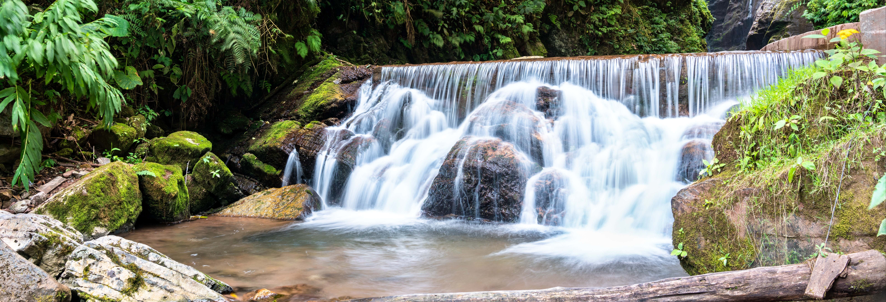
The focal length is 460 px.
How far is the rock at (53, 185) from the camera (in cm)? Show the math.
Edge pixels: (41, 191), (64, 178)
Real span ≈ 28.7 cm
Span in the image = √((64 - 41)² + (191 - 178)²) = 26 px
Depth = focal length · real span / span in the image = 460 · 28.7 / 26 = 507.8 cm
